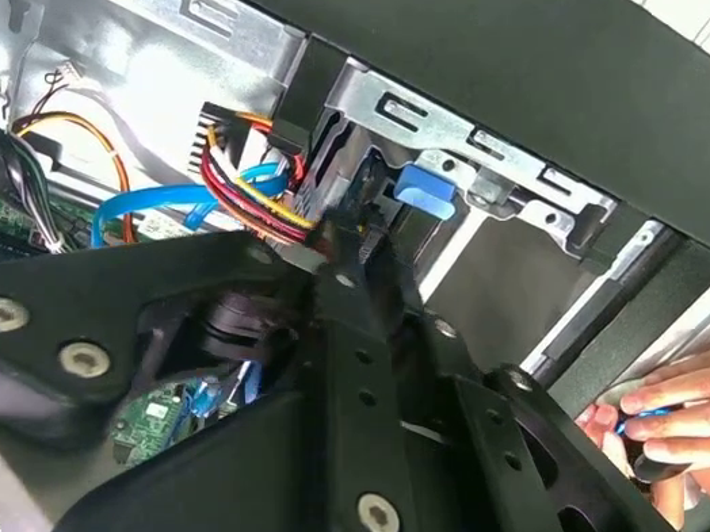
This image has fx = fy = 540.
How far away does the bare grey sheet-metal bracket at (489, 164) sit from the point where this was shot?
It's 137 mm away.
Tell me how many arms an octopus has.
An octopus has eight arms.
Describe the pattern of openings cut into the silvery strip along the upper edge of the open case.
Elongated rectangular slots
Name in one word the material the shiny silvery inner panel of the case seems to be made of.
Metal
Depth estimate for the spot at (656, 455), please.
About 391 mm.
From this vantage point, how far off is the spot at (705, 217)?
It's 145 mm away.
how far behind the spot at (431, 286), depth-wise, is the spot at (191, 423)?
It's 179 mm deeper.
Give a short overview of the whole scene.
A black gripper reaches into an open computer case with silvery panels, colourful cables and green circuit boards. A blue tab sits near the gripper's tip. At the lower right, a person's hands are partly visible holding something.
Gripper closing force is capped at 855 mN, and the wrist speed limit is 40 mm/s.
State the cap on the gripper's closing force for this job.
The gripper's closing force is capped at 855 mN.
